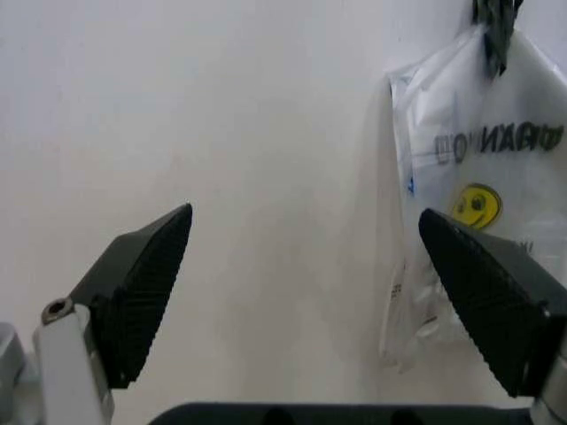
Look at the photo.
The point at column 327, row 314 has a depth from the camera of 19 inches.
Relative to the point at column 544, row 132, the point at column 455, row 369 is further back by 4 inches.
The point at column 373, row 324 lies at roughly 20 inches from the camera.
The point at column 267, row 336 sits 19 inches from the camera.
From the lens, the point at column 81, row 236 is about 17 inches away.
The point at column 407, row 166 sits 15 inches from the camera.
